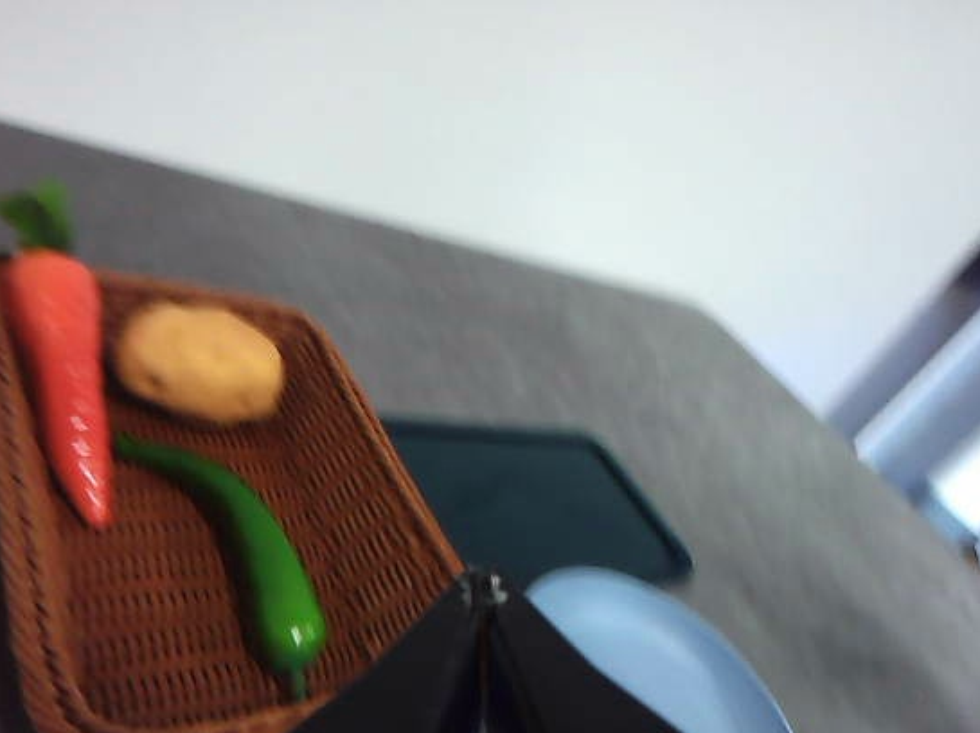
The side of the image the pale blue plate @ x=635, y=633 must move toward to reach the green pepper @ x=286, y=624 is the left.
direction to move the pale blue plate @ x=635, y=633 to reach the carrot @ x=51, y=291, left or right: left
Judged by distance to the camera, the pale blue plate @ x=635, y=633 versus the green pepper @ x=286, y=624 is farther.
Carrying the pale blue plate @ x=635, y=633 to the potato @ x=195, y=360 means a horizontal move to the left in the frame.
Decreasing the gripper's distance from the wicker basket @ x=135, y=663 requires a lateral move to the left.
The answer for where the wicker basket @ x=135, y=663 is vertically in the image relative to the potato @ x=195, y=360 is down.
Vertical direction of the pale blue plate @ x=635, y=633 from the carrot @ x=51, y=291 in the frame: down
In terms of distance from the viewer, the pale blue plate @ x=635, y=633 is, compared with the wicker basket @ x=135, y=663, farther.
